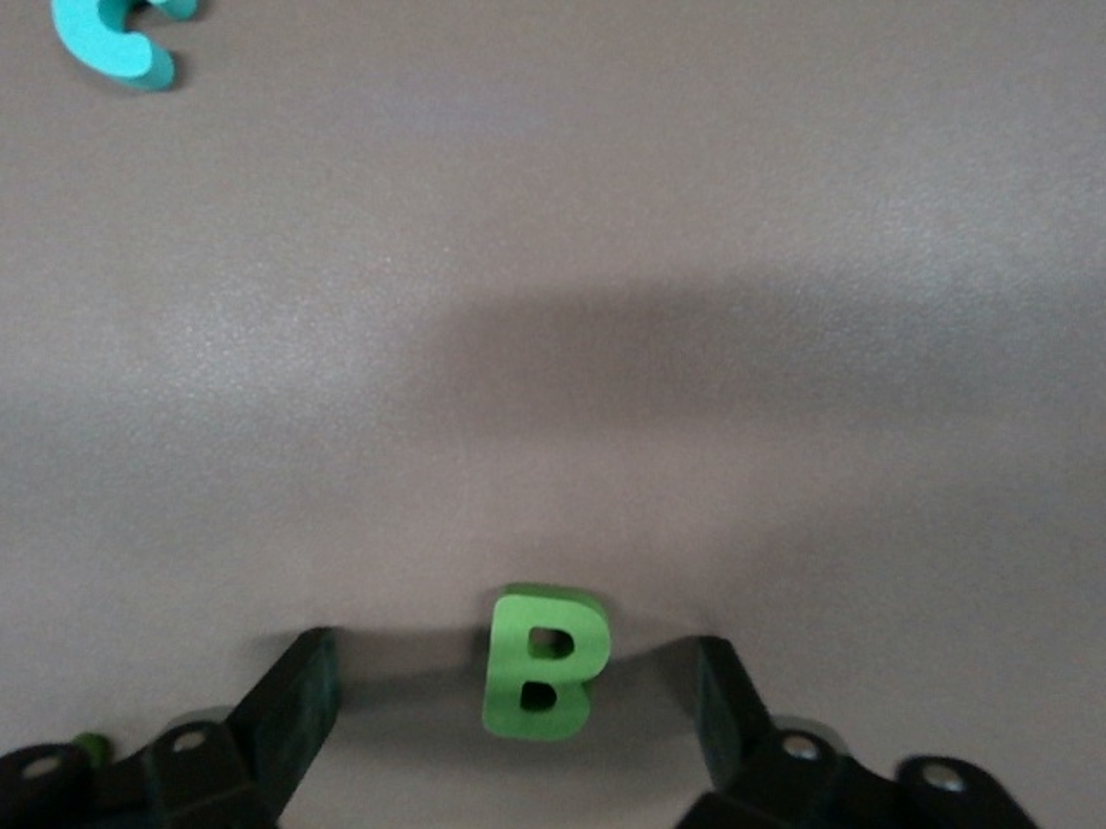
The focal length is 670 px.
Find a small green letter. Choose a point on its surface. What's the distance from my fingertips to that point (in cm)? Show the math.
Where the fingertips would meet: at (516, 675), depth ≈ 16.4 cm
Small green letter: at (550, 631), depth ≈ 14.4 cm
Ahead = object depth - fingertip depth = 14.4 - 16.4 = -2.0 cm
Right of the fingertips ≈ 0.9 cm
Down from the fingertips ≈ -1.7 cm
Straight-line distance = √(ahead² + right² + down²) = √((-2.0)² + 0.9² + (-1.7)²) = 2.8 cm
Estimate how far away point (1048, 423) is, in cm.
14.1
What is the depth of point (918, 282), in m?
0.14
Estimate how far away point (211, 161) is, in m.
0.14
